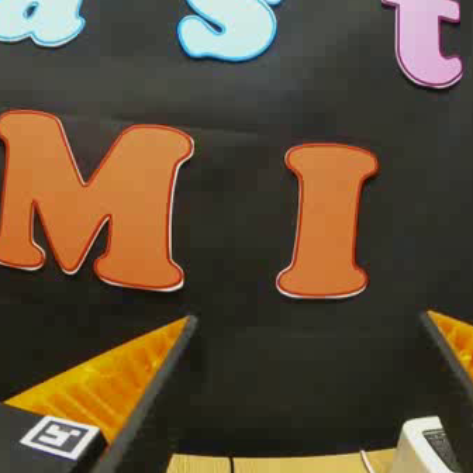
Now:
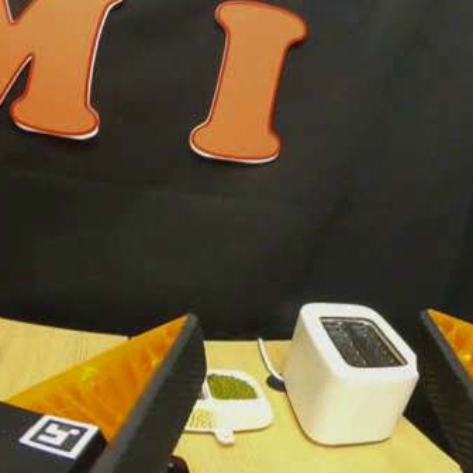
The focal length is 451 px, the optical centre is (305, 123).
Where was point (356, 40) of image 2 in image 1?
[428, 162]
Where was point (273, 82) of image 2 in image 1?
[352, 219]
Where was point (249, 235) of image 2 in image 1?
[347, 365]
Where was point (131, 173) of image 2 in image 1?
[221, 315]
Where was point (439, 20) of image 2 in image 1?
out of view
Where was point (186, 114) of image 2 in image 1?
[268, 259]
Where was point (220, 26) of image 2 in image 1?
[291, 171]
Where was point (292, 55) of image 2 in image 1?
[367, 190]
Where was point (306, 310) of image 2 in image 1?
[408, 425]
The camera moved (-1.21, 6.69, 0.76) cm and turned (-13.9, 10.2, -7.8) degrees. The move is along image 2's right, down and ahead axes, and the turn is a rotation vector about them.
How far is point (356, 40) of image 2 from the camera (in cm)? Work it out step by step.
In image 1: (428, 162)
Lens distortion: too large to triangulate
Depth by eye ≈ 73.0 cm
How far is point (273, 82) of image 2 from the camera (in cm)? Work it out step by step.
In image 1: (352, 219)
Lens distortion: too large to triangulate
Depth by eye ≈ 67.9 cm
